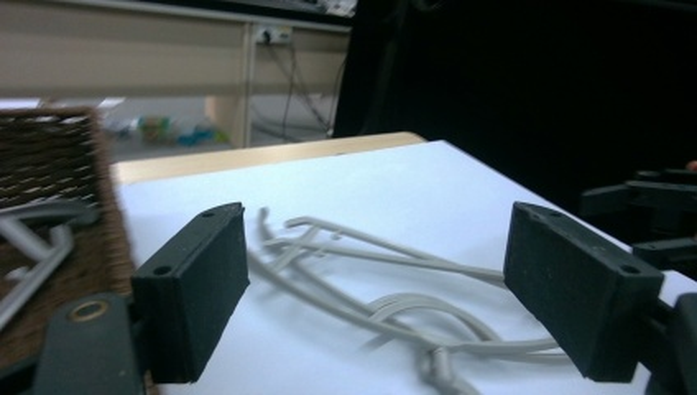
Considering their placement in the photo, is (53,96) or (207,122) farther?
(207,122)

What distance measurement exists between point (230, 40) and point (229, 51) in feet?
0.166

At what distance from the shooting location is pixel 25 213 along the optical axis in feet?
1.025

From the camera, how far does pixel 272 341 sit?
0.294 meters

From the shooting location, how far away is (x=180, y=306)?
65 mm

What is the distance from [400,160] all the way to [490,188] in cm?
16.5

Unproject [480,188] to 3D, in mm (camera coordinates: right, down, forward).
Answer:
(231, -14, 613)

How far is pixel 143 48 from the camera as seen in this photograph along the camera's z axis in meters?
1.412

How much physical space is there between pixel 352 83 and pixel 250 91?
0.525 m

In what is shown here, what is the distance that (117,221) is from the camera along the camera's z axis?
0.211 metres

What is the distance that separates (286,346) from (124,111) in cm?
223.4

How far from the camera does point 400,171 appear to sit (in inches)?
24.01

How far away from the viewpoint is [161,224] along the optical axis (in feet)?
1.272

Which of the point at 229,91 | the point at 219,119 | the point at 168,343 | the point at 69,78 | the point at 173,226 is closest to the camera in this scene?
the point at 168,343

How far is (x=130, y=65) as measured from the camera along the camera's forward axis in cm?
142.1

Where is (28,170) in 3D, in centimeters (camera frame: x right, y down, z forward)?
(-28.6, -2.4, 31.8)

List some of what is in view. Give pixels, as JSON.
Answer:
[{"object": "hangers", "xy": [370, 306]}]

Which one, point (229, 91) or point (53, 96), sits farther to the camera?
point (229, 91)
